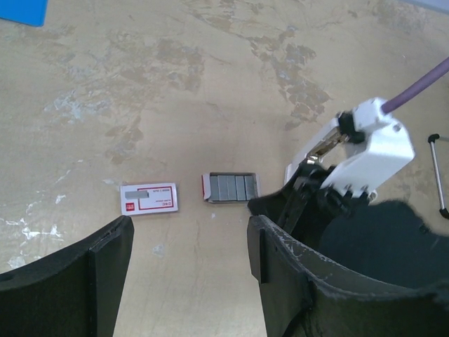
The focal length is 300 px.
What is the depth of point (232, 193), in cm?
41.2
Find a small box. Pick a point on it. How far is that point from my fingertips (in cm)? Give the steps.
Where the fingertips would meet: pixel (194, 222), depth: about 14.8 cm
Small box: pixel (146, 198), depth: about 37.1 cm
Ahead = object depth - fingertip depth = 37.1 - 14.8 = 22.3 cm
Right of the fingertips: about -7.0 cm
Down from the fingertips: about 0.8 cm
Straight-line distance = sqrt(ahead^2 + right^2 + down^2) = sqrt(22.3^2 + (-7.0)^2 + 0.8^2) = 23.4 cm
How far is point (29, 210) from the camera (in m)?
0.34
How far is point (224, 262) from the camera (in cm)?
39.5
